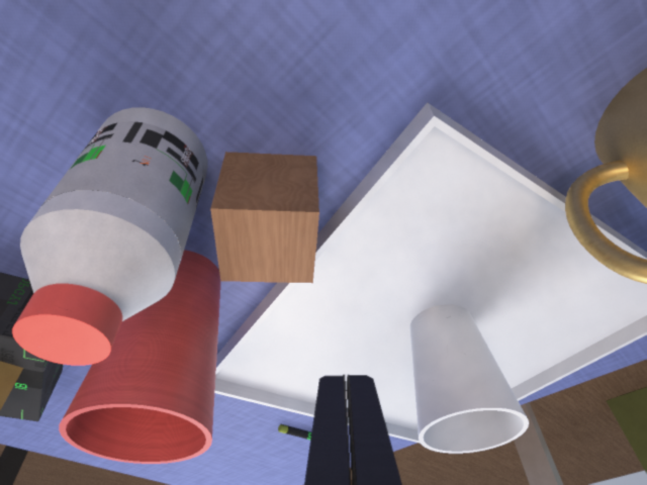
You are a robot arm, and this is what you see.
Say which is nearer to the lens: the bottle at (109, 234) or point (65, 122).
The bottle at (109, 234)
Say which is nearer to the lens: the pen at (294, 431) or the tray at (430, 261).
The tray
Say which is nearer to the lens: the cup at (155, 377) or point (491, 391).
The cup at (155, 377)
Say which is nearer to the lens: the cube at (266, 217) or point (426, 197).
The cube at (266, 217)
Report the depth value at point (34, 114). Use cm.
20.6cm
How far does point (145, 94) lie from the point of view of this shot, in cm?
20.1cm
